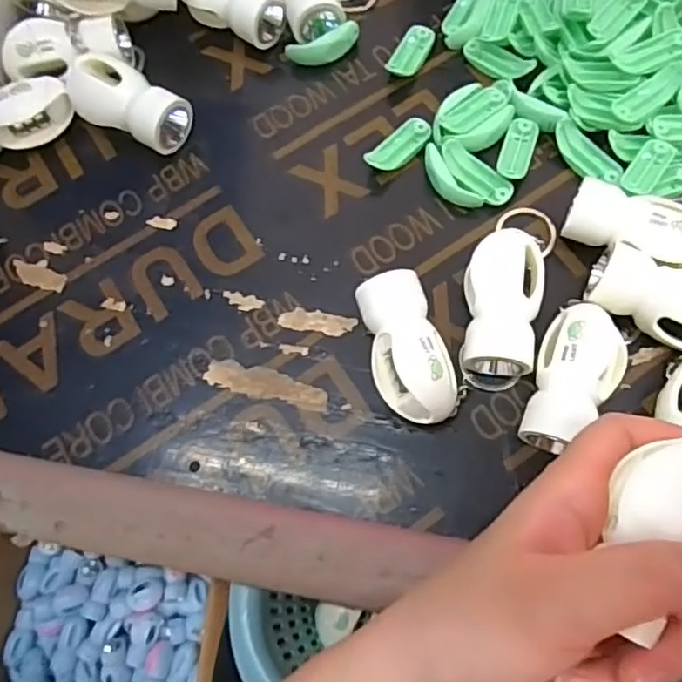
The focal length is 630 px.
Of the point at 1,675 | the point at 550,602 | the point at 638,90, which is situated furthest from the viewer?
the point at 1,675

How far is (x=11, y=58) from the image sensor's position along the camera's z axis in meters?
0.341

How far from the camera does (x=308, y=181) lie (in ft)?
1.071

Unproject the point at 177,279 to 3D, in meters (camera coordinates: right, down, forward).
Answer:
(-0.081, -0.031, 0.316)

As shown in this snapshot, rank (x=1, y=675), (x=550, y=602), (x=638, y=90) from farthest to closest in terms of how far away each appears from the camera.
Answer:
(x=1, y=675), (x=638, y=90), (x=550, y=602)

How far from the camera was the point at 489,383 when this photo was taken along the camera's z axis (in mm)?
282

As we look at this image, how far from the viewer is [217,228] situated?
32.4cm

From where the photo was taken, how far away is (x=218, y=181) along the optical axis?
33.4 cm

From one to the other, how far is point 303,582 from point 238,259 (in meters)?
0.155

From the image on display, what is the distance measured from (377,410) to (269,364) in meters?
0.056

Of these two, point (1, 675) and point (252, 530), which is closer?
point (252, 530)

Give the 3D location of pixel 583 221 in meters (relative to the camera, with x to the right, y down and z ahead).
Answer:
(0.111, -0.055, 0.280)

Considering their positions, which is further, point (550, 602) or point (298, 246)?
point (298, 246)

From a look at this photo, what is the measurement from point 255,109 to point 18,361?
0.178m

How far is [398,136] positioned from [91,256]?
0.170 meters

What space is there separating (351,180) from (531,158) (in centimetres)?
9.4

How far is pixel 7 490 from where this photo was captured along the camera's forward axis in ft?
0.929

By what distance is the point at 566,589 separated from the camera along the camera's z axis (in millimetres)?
187

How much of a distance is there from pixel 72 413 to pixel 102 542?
66 millimetres

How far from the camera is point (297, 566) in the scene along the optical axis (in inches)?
10.15

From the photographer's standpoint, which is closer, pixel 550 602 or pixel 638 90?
pixel 550 602

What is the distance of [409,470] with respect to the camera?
0.913 feet

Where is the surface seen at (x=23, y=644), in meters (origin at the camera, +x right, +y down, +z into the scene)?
(-0.415, 0.397, 0.855)
